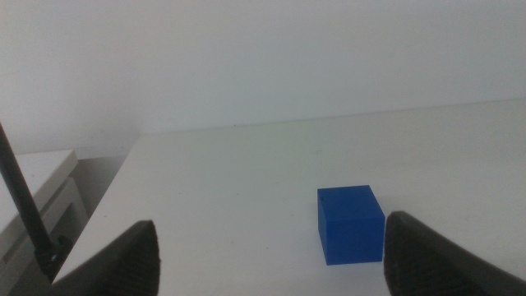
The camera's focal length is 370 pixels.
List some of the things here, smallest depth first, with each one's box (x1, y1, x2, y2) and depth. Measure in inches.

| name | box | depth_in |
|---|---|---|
| blue cube | [317, 186, 385, 265] | 12.8 |
| black metal pole | [0, 123, 72, 281] | 17.4 |
| white cabinet | [0, 150, 88, 296] | 22.8 |

